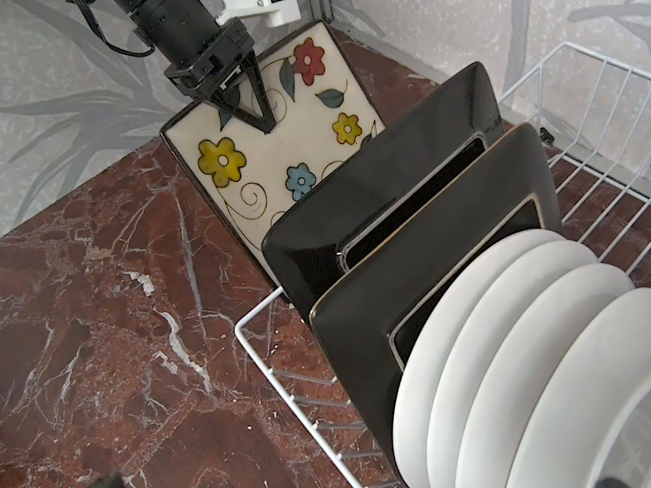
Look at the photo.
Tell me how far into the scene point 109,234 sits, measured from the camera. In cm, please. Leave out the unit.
62
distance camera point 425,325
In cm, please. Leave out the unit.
28
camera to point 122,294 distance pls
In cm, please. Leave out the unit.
56
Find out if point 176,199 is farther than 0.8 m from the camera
No
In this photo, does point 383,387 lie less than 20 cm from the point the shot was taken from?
No
